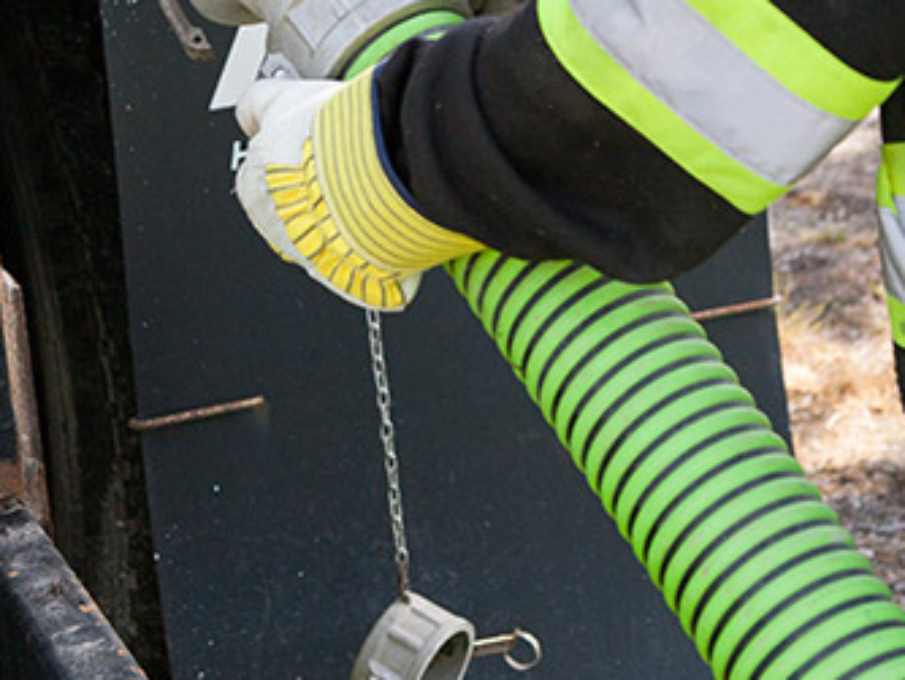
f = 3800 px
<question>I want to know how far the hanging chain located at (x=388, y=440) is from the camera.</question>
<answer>255.1 centimetres or so.</answer>
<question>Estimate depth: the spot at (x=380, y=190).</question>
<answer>Around 224.3 centimetres.</answer>
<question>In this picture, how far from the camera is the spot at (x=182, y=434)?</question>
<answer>Its depth is about 317.6 centimetres.</answer>
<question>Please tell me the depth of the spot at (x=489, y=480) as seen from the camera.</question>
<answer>Around 326.8 centimetres.</answer>
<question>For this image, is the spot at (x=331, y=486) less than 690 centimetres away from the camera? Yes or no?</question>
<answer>yes</answer>
